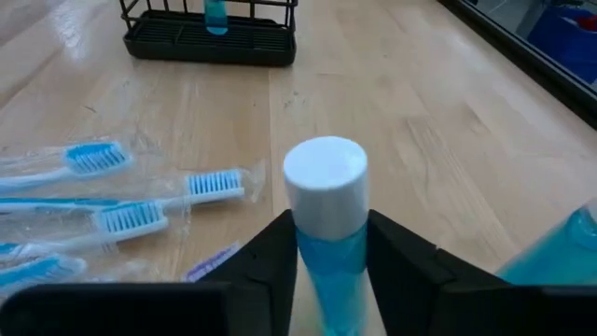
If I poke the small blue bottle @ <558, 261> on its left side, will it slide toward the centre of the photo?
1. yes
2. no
2
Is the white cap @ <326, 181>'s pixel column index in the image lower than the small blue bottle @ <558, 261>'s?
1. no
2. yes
2
